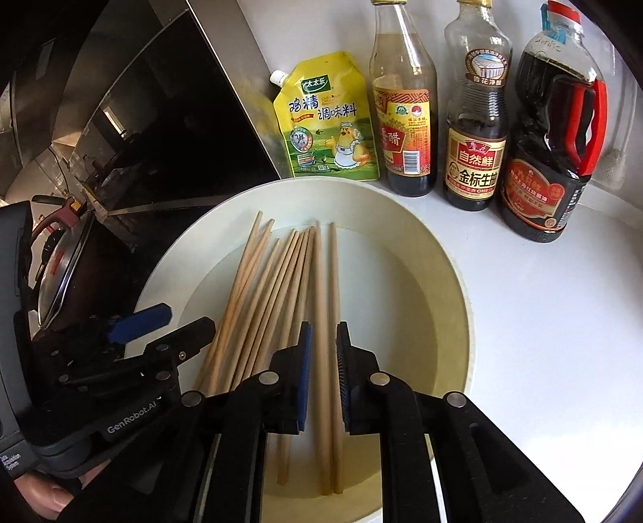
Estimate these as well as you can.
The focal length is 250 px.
Can you tell how far point [455, 378] is from the camera?
Options: 0.117 metres | 0.254 metres
0.117 metres
point [181, 285] vs point [438, 292], which is further away
Options: point [438, 292] | point [181, 285]
point [181, 285]
In this picture, how far from the camera is point [424, 256]?
Options: 0.078 metres | 0.169 metres
0.169 metres
